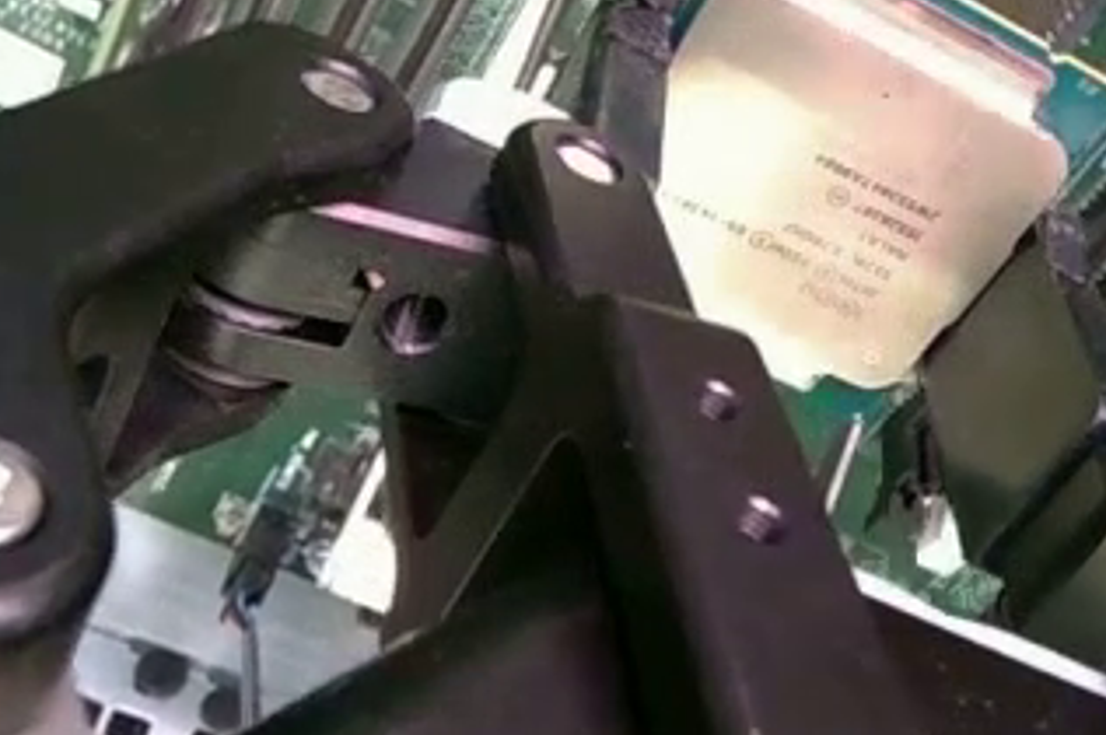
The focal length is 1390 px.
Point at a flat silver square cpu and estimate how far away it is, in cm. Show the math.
Pixel: (880, 145)
Opposite edges: (665, 68), (1003, 261)
Size in the image = sqrt((1003 - 665)^2 + (261 - 68)^2) = 389 px
True size: about 4.3 cm
Depth = focal length * true size / size in the image = 1390 * 4.3 / 389 = 15.4 cm
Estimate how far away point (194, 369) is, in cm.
10.2
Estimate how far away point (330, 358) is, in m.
0.105
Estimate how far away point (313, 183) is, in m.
0.098
